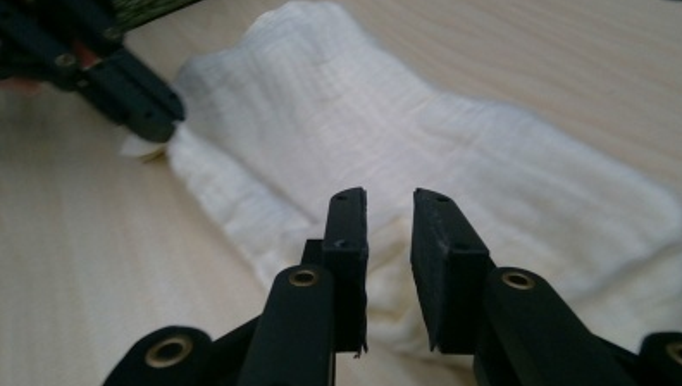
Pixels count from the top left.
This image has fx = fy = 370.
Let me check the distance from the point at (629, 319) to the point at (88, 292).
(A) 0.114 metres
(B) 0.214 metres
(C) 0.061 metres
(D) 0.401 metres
B
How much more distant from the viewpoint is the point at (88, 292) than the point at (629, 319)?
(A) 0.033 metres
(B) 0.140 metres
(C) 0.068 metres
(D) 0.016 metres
C
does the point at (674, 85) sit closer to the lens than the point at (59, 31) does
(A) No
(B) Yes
A
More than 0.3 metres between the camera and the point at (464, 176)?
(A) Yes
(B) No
B
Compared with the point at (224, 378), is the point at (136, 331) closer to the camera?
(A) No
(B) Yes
A
